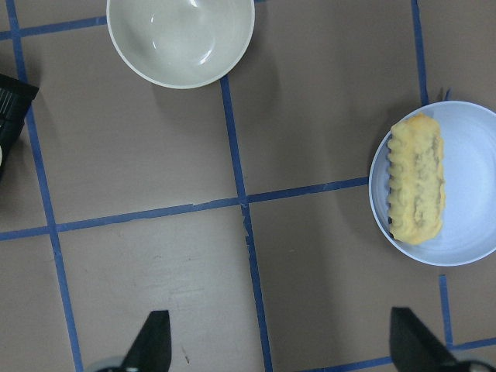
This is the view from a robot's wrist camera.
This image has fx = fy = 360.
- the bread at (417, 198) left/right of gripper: right
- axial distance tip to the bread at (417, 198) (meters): 0.246
